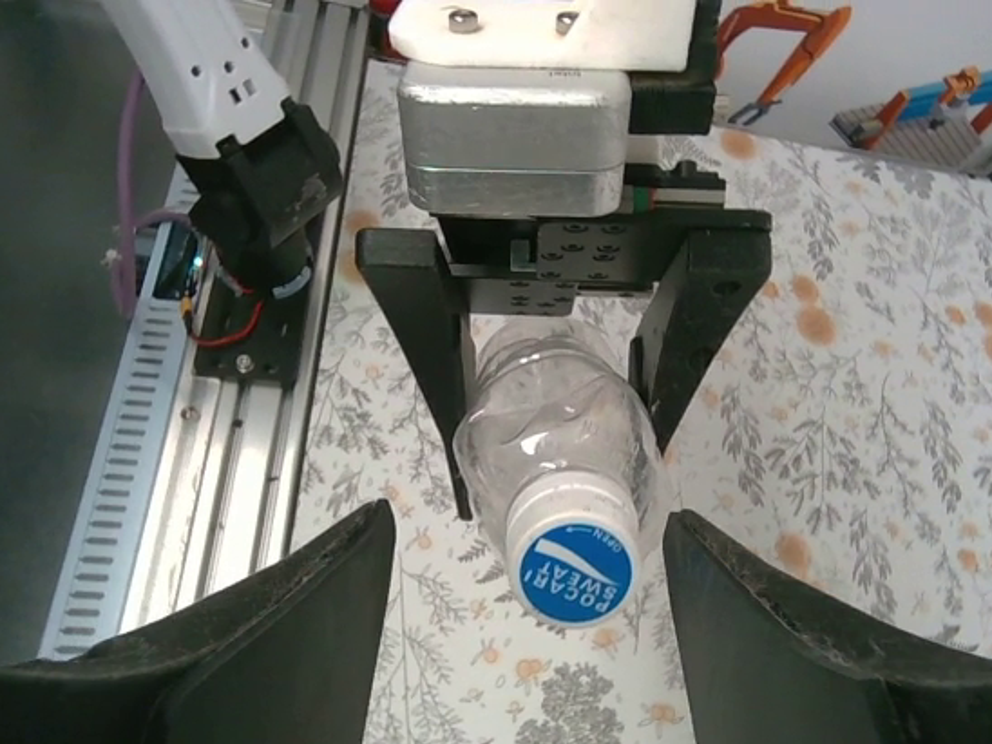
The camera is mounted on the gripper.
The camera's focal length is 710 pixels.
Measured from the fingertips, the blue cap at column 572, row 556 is 1.2 centimetres away.
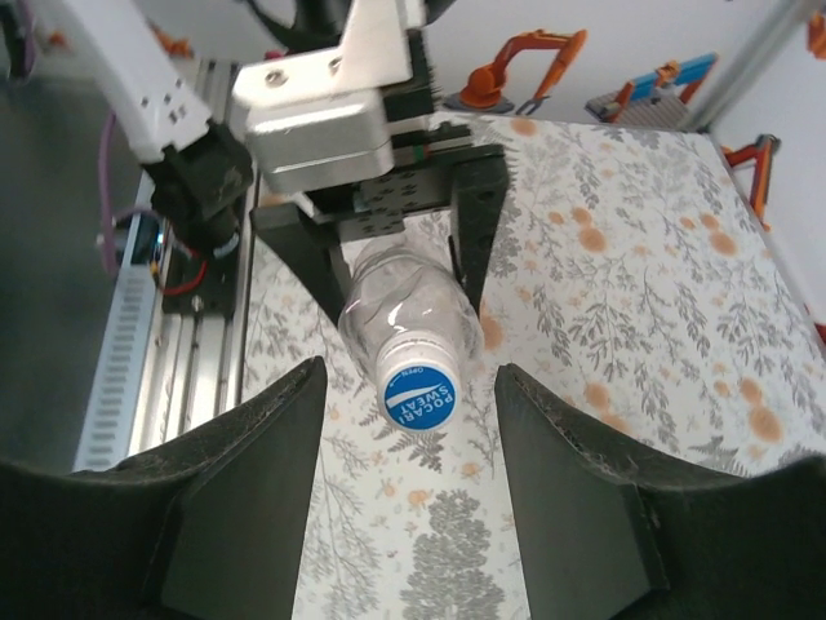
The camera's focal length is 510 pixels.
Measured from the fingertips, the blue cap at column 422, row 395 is 2.5 centimetres away.
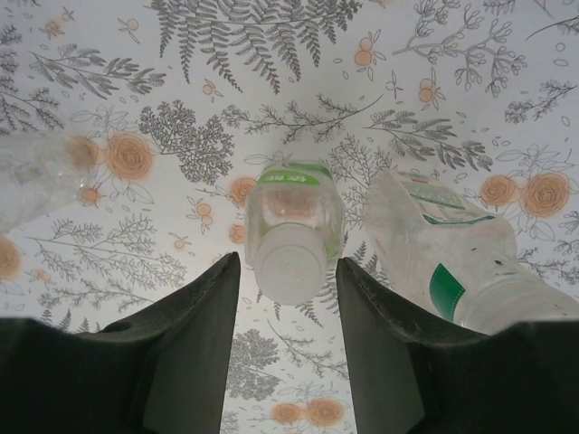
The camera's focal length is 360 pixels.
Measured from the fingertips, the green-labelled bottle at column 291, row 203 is 5.2 centimetres away.
